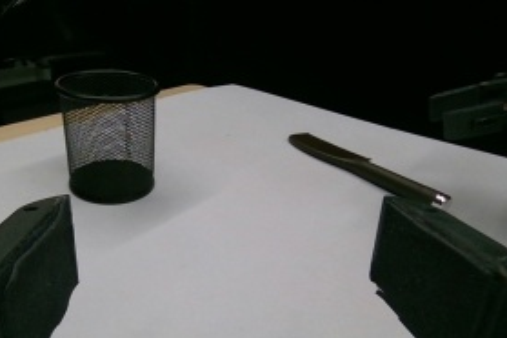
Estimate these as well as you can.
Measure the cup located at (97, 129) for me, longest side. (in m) 0.129
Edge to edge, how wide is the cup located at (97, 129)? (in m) 0.075
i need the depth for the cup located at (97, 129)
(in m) 0.324
